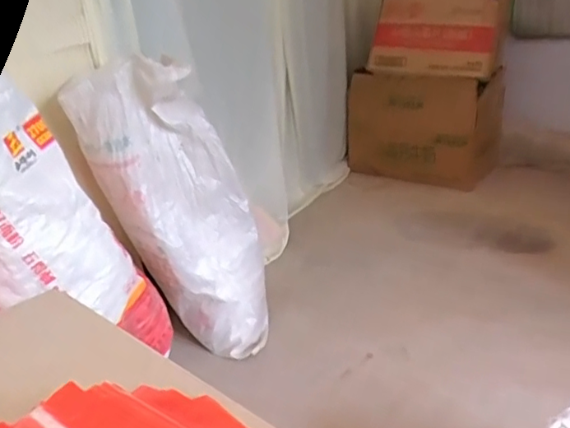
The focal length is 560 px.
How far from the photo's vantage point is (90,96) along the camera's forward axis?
3.550ft

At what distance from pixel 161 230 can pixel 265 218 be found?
0.662 metres

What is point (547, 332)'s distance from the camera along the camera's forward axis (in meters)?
1.296

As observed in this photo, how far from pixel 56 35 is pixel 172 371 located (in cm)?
90.6

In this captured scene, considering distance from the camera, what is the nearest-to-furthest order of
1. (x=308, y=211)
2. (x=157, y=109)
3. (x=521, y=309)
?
(x=157, y=109)
(x=521, y=309)
(x=308, y=211)

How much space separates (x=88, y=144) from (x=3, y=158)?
237 millimetres

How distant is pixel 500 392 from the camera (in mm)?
1192

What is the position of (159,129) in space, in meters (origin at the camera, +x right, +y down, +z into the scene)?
(-0.258, -0.174, 1.158)

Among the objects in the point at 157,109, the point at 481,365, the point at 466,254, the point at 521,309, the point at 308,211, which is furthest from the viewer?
the point at 308,211

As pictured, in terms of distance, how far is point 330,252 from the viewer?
6.096ft

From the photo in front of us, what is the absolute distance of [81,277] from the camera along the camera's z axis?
3.305ft

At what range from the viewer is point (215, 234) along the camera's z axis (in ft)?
4.150

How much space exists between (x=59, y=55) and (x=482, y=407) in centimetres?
117.1

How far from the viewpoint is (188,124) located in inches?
46.41

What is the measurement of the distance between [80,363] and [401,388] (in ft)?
2.288

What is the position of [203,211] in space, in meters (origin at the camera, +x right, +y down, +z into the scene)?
(-0.181, -0.005, 1.249)

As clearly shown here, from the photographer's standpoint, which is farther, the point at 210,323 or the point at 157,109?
the point at 210,323

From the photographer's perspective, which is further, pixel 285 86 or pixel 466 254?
pixel 285 86

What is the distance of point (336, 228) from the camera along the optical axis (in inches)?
73.20

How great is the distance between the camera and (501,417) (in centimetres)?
111.4

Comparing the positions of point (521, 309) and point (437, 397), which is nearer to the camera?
point (437, 397)

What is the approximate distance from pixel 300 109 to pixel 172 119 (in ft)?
3.200

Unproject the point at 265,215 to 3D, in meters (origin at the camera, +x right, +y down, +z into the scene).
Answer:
(-0.064, 0.004, 1.819)
